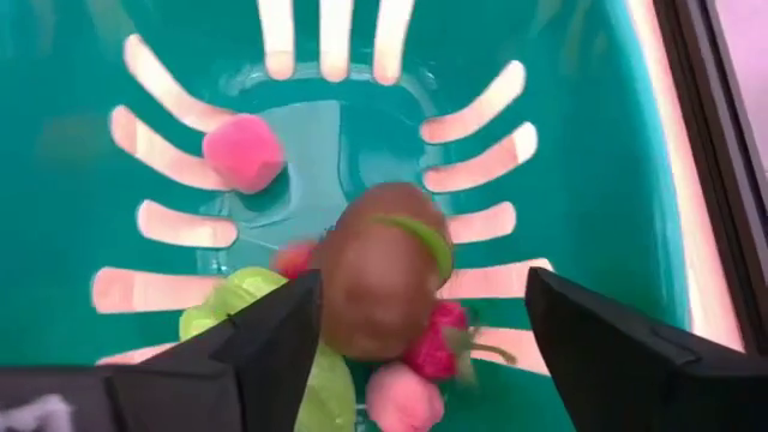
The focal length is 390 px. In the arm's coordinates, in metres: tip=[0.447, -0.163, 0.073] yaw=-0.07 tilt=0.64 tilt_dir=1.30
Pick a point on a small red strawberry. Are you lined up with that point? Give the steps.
Small red strawberry: pixel (438, 355)
Spot straight below the gripper: (412, 288)
Gap right in the image ≈ 0.016 m
Gap up in the image ≈ -0.022 m
Image right, in the arm's axes = (cos(yaw), sin(yaw)) = (cos(-0.07), sin(-0.07)) = (0.998, -0.070)
Image up, in the arm's axes = (-sin(yaw), cos(yaw)) = (0.070, 0.998)
Move = gap right × image right + gap up × image up = 0.016 × (0.998, -0.070) + (-0.022) × (0.070, 0.998) = (0.014, -0.023) m
New position = tip + move = (0.447, -0.163) + (0.014, -0.023) = (0.461, -0.186) m
Distance to move = √(0.014² + (-0.023)²) = 0.027 m
Lined up (within 0.02 m)? 0.027 ≥ 0.02, so no
